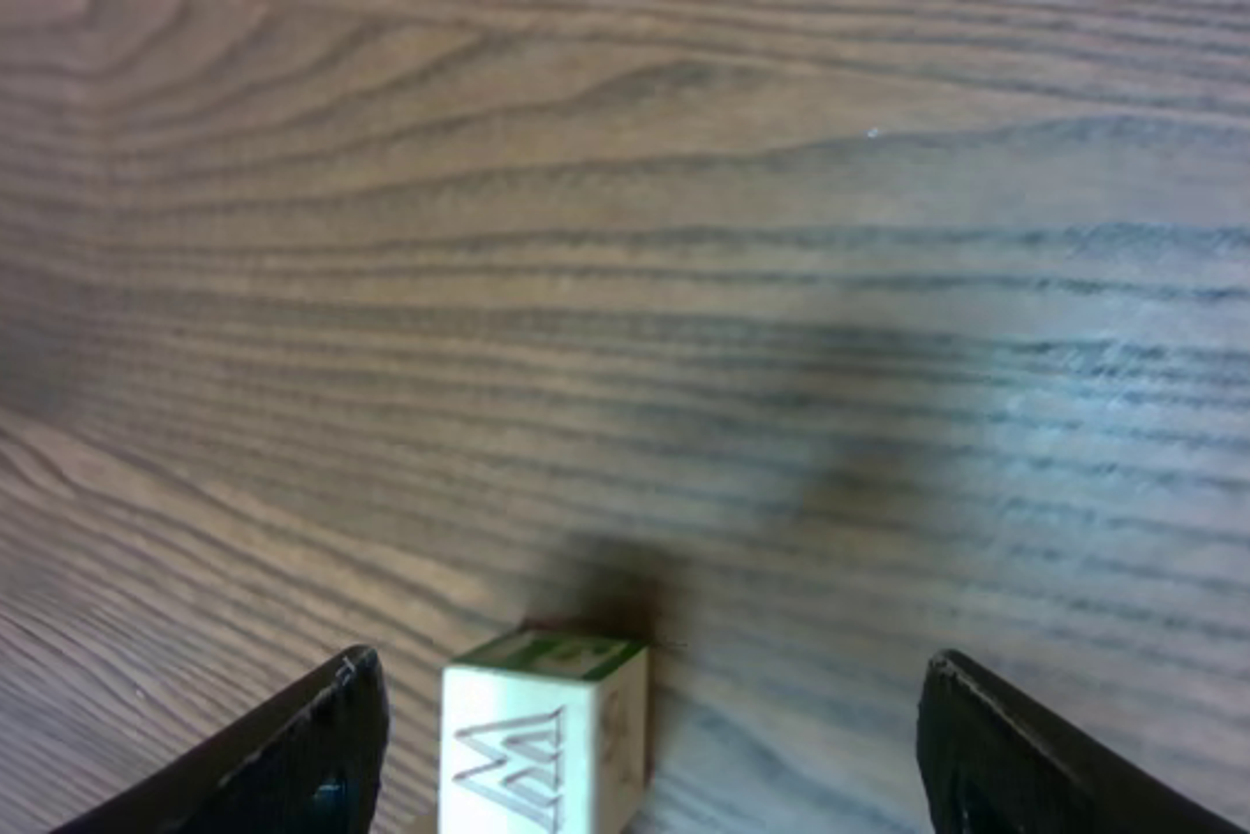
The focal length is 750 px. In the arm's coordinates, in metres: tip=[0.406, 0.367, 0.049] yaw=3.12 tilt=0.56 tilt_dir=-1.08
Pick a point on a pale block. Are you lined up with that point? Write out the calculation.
Pale block: pixel (545, 691)
Where the gripper would land: (730, 606)
Offset right in the picture ≈ -0.025 m
Offset up in the picture ≈ -0.011 m
Picture right, in the arm's axes = (cos(yaw), sin(yaw)) = (cos(3.12), sin(3.12)) = (-1.000, 0.022)
Picture up, in the arm's axes = (-sin(yaw), cos(yaw)) = (-0.022, -1.000)
Move = offset right × picture right + offset up × picture up = -0.025 × (-1.000, 0.022) + (-0.011) × (-0.022, -1.000) = (0.025, 0.010) m
Goal = tip + move = (0.406, 0.367) + (0.025, 0.010) = (0.431, 0.377) m
Length of the move = √(0.025² + 0.010²) = 0.027 m
Lined up (within 0.02 m)? 0.027 ≥ 0.02, so no
